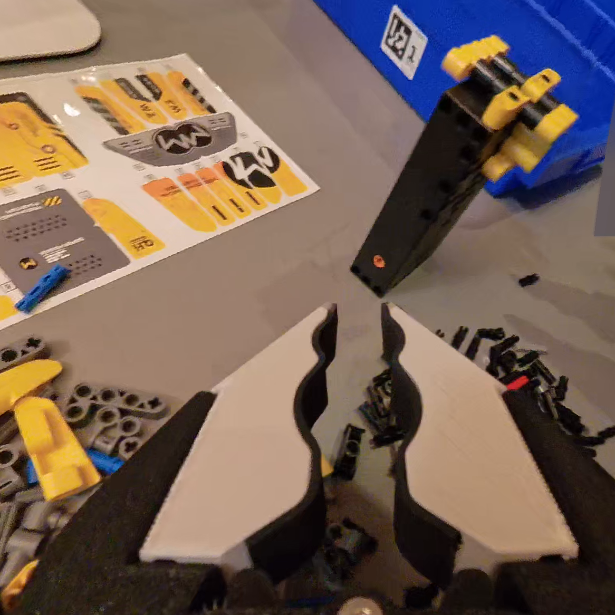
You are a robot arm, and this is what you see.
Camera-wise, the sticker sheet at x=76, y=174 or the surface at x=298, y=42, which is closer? The sticker sheet at x=76, y=174, it seems.
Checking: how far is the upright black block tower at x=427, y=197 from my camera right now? The depth is 0.180 meters.
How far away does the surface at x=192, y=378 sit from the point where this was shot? That's 0.183 meters.
